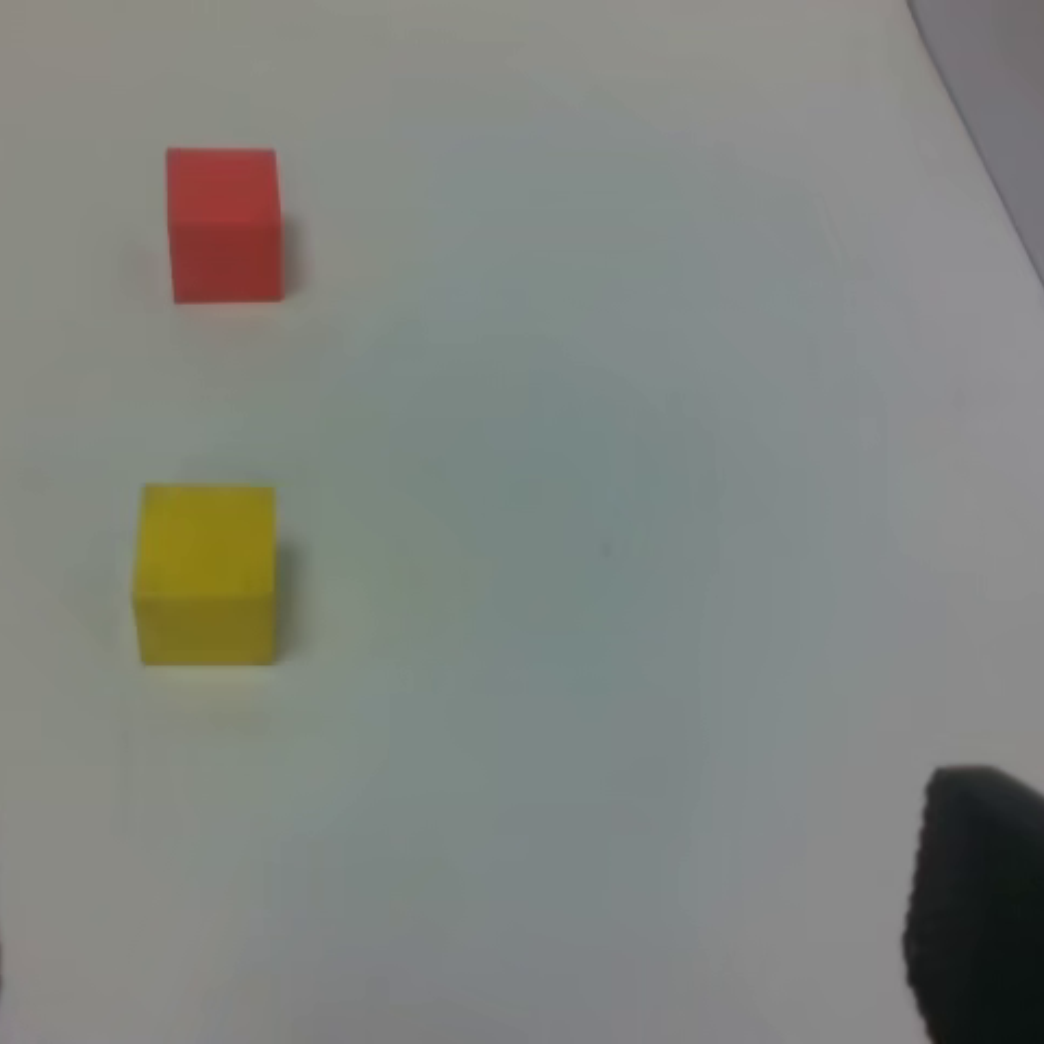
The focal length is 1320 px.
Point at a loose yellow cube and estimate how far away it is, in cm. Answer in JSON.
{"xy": [207, 573], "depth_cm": 38.3}
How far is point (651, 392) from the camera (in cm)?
49.4
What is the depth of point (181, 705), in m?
0.398
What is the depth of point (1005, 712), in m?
0.417
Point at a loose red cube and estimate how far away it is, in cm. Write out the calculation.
Pixel: (225, 222)
Edge pixels: (225, 148), (225, 303)
Size in the image = 303 - 148 = 155 px
Actual size ≈ 5.6 cm
Depth = focal length × actual size / size in the image = 1320 × 5.6 / 155 = 47.7 cm
